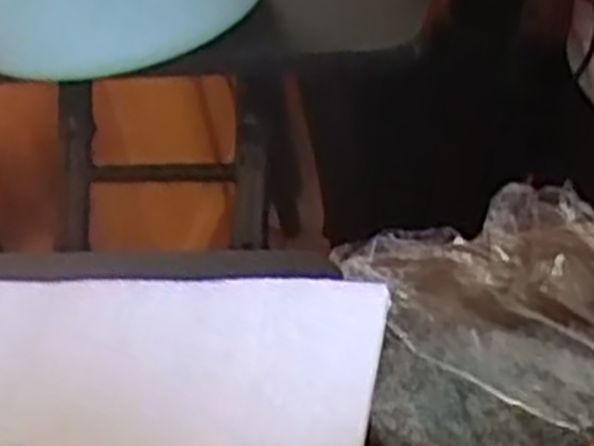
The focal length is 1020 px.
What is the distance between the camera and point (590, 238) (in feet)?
2.310

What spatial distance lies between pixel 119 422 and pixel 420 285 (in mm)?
318

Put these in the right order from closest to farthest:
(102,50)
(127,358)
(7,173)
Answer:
1. (127,358)
2. (102,50)
3. (7,173)

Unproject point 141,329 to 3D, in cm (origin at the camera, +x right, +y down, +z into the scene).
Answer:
(-6.6, 4.5, 43.9)

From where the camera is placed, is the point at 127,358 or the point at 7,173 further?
the point at 7,173

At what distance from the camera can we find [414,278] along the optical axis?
0.682 metres

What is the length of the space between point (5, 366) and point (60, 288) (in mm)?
45

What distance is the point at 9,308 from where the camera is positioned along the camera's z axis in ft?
1.543

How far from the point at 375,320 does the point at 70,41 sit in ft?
1.127

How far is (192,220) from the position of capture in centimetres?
138.3

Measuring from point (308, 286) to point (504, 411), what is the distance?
0.279m

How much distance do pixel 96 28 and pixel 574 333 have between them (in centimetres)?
37.4

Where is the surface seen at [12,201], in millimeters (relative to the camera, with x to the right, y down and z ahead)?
(-320, -25, 1150)

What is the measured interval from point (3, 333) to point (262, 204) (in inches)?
16.48

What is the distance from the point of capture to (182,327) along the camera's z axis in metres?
0.436

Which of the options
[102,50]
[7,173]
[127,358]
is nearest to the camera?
[127,358]

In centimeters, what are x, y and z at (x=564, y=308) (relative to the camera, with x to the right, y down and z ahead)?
(18.0, 5.8, 68.9)

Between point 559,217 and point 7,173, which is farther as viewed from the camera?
point 7,173

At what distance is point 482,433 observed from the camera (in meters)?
0.664

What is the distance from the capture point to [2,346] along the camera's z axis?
1.483 ft

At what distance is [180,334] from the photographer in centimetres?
43.3

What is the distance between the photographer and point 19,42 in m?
0.664

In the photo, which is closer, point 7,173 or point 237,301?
point 237,301
